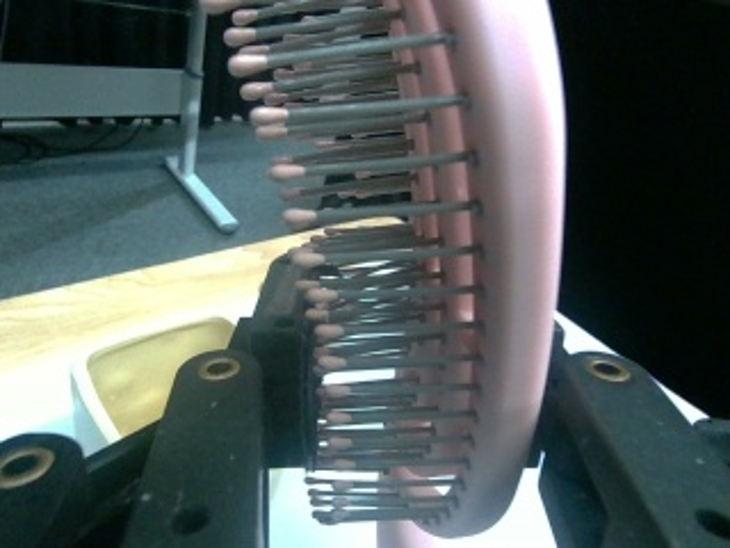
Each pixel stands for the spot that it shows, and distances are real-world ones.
Report the point-to-point distance between point (142, 192) and point (658, 487). about 1.81 metres
From the camera's point of view, which is nearer: point (658, 487) or point (33, 256)? point (658, 487)
Looking at this photo, what's the depth of point (110, 129)? about 1.95 metres
What distance separates point (290, 434) from the camera? about 0.08 metres
What is the distance between point (628, 94) and point (33, 256), measured point to point? about 1.45 metres
Straight-line distance, point (290, 434) to point (158, 78)? about 1.72 metres
Point (628, 94) and point (158, 78): which is further from the camera? point (158, 78)
What depth would a depth sensor at the camera report for point (142, 192)? about 1.65 metres
